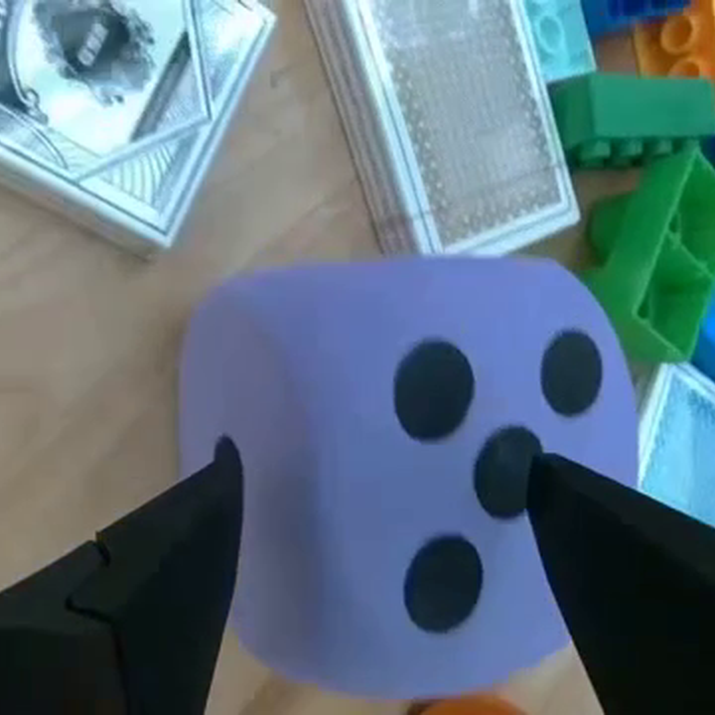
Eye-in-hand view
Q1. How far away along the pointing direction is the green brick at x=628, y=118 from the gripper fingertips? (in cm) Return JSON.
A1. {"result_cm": 12.2}

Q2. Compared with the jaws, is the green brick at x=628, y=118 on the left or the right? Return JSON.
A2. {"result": "right"}

